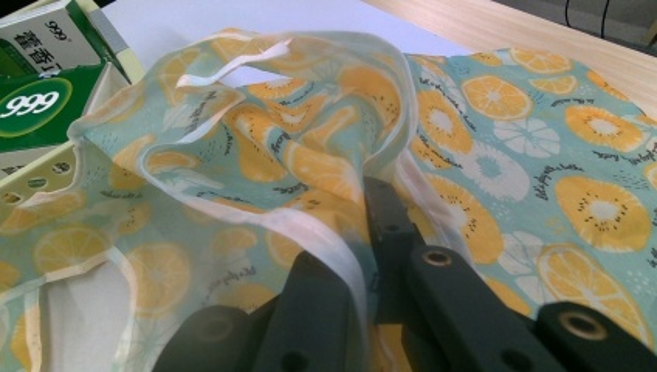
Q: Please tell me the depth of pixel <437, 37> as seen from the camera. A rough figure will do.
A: About 0.31 m.
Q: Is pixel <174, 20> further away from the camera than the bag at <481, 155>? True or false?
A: True.
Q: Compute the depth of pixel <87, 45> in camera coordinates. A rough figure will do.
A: About 0.26 m.
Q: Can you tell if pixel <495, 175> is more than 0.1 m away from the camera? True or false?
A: True.
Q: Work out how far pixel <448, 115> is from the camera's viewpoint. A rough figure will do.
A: About 0.24 m.
